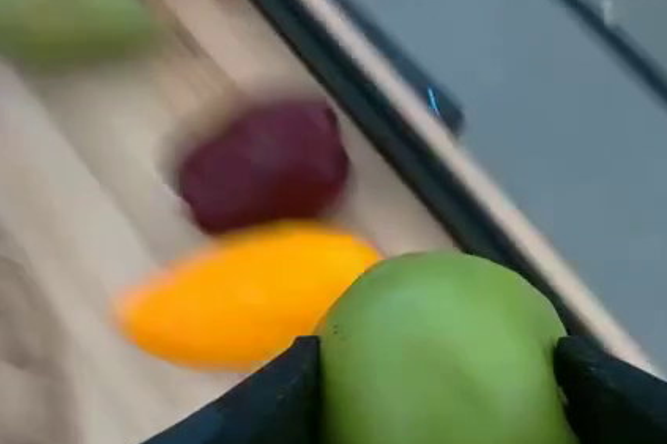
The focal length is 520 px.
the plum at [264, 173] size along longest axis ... 7.5 centimeters
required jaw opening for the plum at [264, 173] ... 5.0 centimeters
